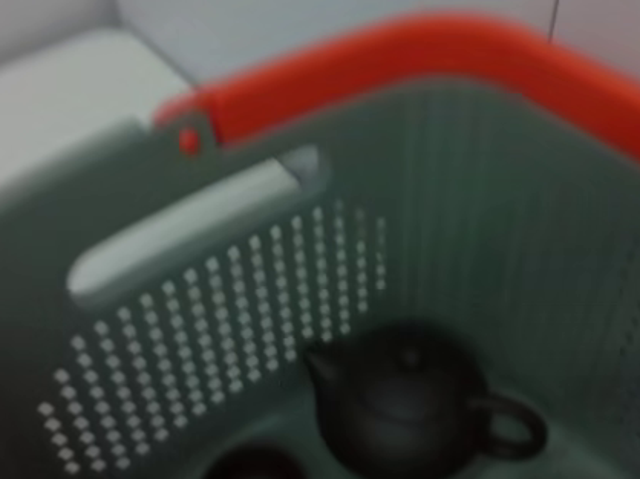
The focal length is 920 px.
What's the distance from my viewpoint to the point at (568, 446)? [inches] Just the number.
17.3
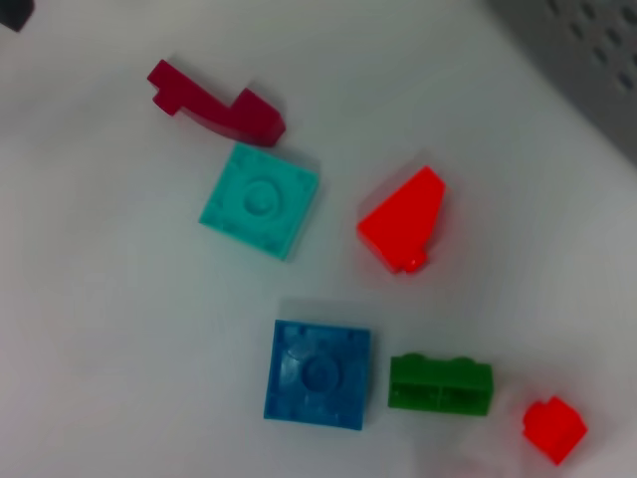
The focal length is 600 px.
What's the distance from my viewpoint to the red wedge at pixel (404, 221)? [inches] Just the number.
7.8
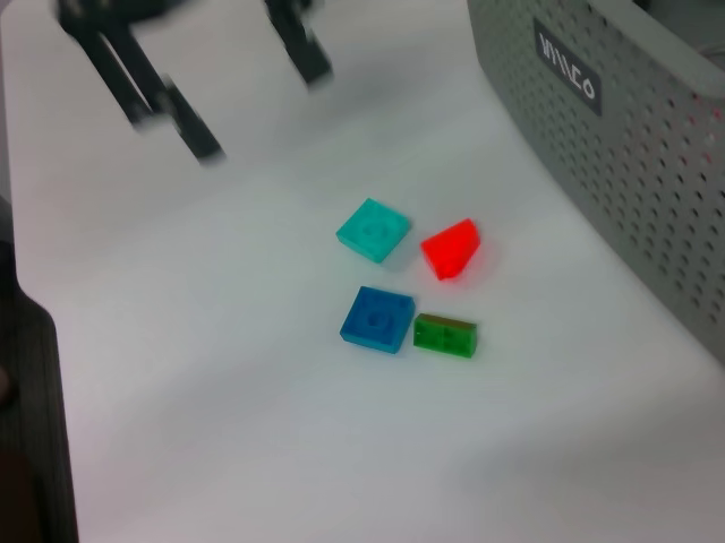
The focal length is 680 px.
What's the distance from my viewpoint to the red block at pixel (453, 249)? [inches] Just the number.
14.8
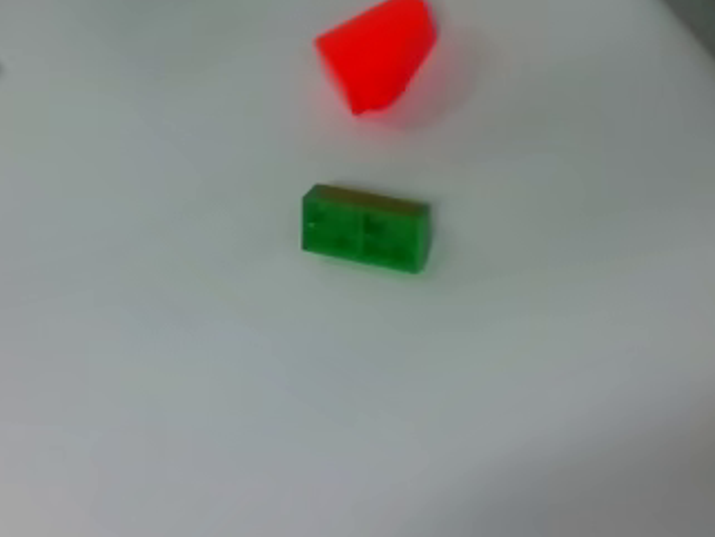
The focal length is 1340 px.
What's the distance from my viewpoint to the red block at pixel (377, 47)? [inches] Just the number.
14.2
